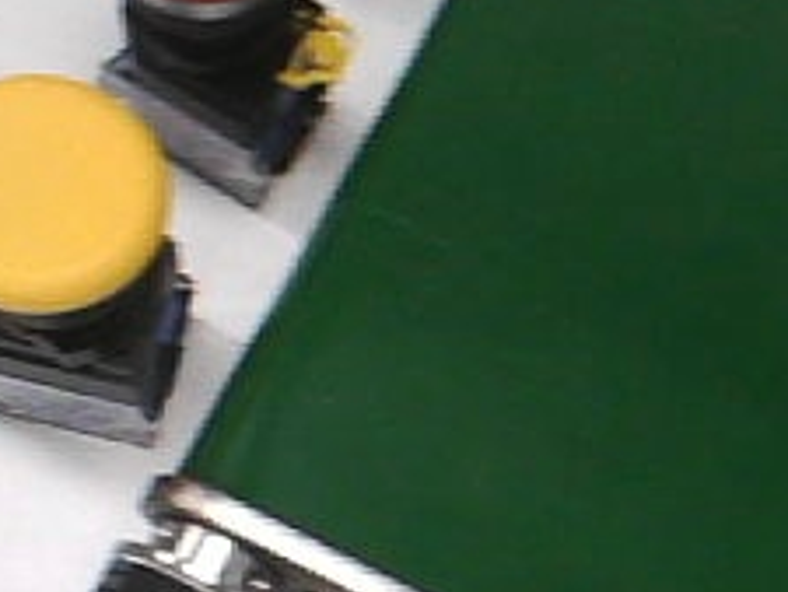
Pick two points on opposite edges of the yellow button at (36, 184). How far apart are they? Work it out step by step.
Physical span ≈ 3.7 cm
Edges: (36, 75), (36, 313)
Apparent span = 313 - 75 = 238 px
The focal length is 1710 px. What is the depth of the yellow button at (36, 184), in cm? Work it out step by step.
Distance = focal length * physical span / apparent span = 1710 * 3.7 / 238 = 26.6 cm
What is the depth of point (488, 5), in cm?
28.2
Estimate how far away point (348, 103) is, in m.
0.348
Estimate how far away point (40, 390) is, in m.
0.300
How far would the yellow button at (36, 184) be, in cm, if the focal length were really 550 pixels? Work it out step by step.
Distance = focal length * physical span / apparent span = 550 * 3.7 / 238 = 8.6 cm
